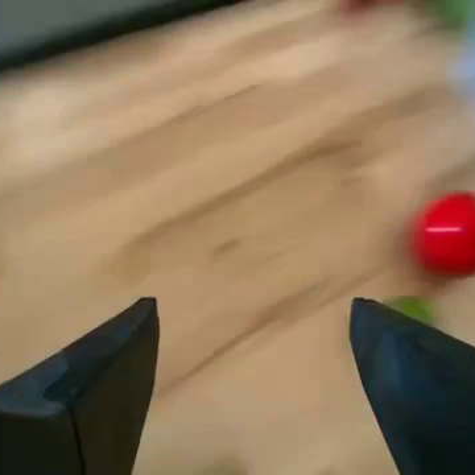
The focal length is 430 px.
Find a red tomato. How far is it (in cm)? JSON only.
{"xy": [455, 232], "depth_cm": 32.1}
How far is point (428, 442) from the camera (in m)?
0.074
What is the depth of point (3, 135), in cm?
38.9
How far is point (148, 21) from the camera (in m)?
0.480
